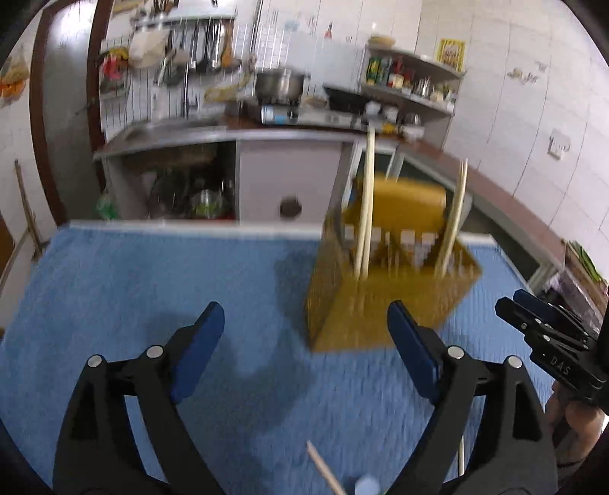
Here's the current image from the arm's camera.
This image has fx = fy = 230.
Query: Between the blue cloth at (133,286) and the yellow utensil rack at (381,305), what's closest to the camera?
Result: yellow utensil rack
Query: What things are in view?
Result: A yellow holder with long pale sticks, a blue cloth, black grippers, a pot, hanging utensils, a counter and wall shelves are in view.
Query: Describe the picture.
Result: Black robot grippers reach over a blue-covered surface where a yellow holder contains pale sticks, with a tiled kitchen behind.
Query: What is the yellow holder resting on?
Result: On the blue cloth.
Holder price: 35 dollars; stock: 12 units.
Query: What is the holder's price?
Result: The holder's price is 35 dollars.
